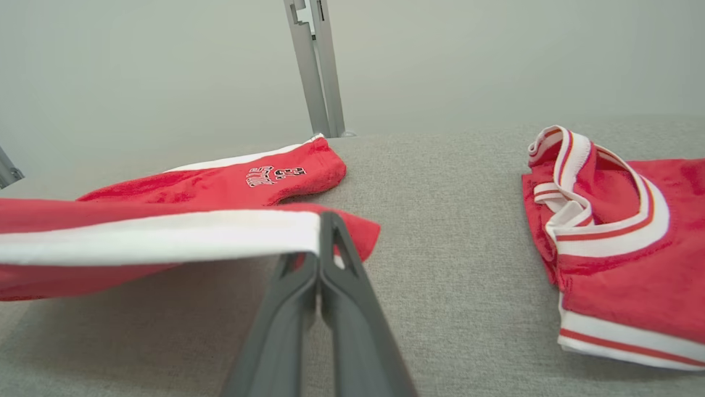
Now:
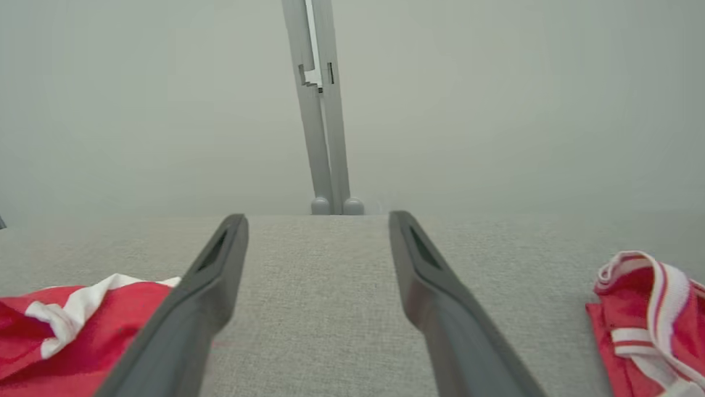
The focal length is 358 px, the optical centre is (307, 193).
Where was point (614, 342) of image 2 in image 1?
[535, 194]
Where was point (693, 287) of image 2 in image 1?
[595, 149]
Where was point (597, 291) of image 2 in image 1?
[529, 164]
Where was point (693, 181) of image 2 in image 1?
[657, 95]
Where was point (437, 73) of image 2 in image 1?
[420, 4]
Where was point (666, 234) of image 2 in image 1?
[603, 128]
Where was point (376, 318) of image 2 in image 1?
[359, 197]
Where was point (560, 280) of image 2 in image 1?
[506, 163]
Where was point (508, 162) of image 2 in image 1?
[487, 87]
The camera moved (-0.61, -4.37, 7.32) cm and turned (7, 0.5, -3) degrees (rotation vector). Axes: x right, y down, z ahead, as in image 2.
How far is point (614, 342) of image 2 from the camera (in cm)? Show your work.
Match in image 1: (535, 194)
Lens distortion: too large to triangulate
Depth ≈ 20.4 cm
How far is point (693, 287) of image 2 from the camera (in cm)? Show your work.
Match in image 1: (595, 149)
Lens distortion: too large to triangulate
Depth ≈ 19.9 cm
